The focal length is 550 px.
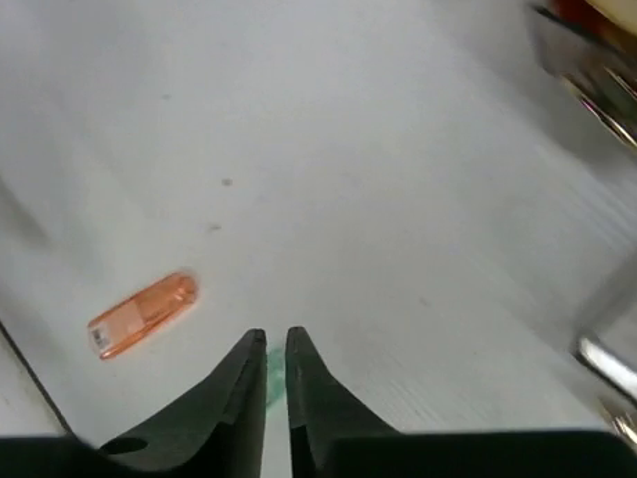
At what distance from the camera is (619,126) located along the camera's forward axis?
23.0 cm

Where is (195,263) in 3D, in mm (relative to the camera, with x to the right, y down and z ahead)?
(-72, 15, 319)

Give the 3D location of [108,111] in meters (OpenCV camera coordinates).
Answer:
(-0.135, -0.082, 0.350)

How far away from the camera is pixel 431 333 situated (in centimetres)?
26.0

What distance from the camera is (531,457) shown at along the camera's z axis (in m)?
0.03

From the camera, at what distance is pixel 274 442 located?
0.29 m

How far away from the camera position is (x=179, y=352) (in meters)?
0.32

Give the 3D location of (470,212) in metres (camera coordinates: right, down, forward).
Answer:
(0.069, -0.012, 0.254)

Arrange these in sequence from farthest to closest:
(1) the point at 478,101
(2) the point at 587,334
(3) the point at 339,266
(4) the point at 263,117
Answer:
(4) the point at 263,117, (3) the point at 339,266, (1) the point at 478,101, (2) the point at 587,334

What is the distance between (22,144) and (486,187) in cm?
32.0

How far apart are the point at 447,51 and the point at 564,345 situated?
14.2 centimetres

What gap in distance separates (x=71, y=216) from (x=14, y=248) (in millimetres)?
64

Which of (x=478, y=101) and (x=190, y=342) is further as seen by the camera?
(x=190, y=342)

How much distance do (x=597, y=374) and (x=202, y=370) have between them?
0.672ft

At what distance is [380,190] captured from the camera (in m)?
0.27

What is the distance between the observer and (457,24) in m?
0.26

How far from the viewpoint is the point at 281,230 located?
0.29m

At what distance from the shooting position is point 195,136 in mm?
320

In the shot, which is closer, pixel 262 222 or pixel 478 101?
pixel 478 101

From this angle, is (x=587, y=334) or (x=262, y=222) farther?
(x=262, y=222)

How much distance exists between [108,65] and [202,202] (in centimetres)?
11.7

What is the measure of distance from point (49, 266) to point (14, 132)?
0.10m

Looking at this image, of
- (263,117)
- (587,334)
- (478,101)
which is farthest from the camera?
(263,117)
